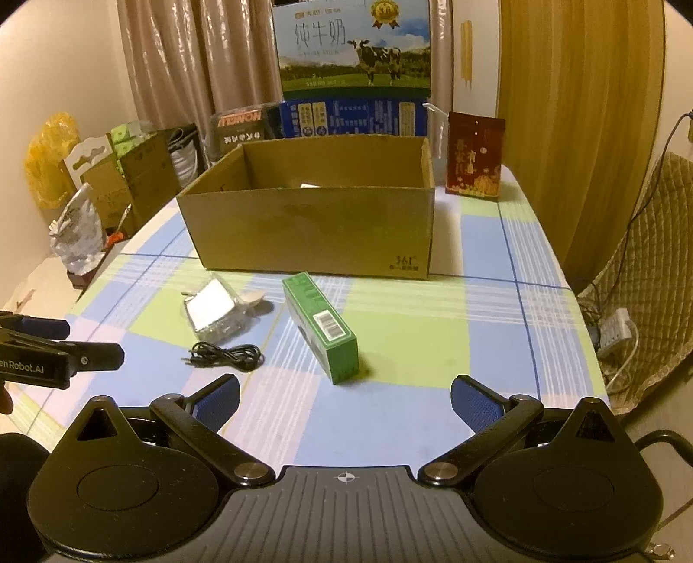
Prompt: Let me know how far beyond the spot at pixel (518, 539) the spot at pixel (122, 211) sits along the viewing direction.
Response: The front-to-back separation from the spot at pixel (518, 539) back to the spot at pixel (122, 211) is 40.6 inches.

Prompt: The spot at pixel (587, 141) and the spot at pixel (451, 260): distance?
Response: As the crow flies, the spot at pixel (587, 141) to the spot at pixel (451, 260) is 23.5 inches.

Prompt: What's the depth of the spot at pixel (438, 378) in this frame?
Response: The distance from the camera to the spot at pixel (438, 378) is 12.0 inches.

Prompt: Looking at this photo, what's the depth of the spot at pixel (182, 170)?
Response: Measured from the camera, the spot at pixel (182, 170) is 55.8 inches away.

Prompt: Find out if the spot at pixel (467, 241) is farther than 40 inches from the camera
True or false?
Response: False.

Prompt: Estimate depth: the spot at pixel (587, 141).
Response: In camera coordinates, the spot at pixel (587, 141) has a depth of 22.7 inches.

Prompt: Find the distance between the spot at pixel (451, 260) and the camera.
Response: The range from the camera to the spot at pixel (451, 260) is 17.1 inches.

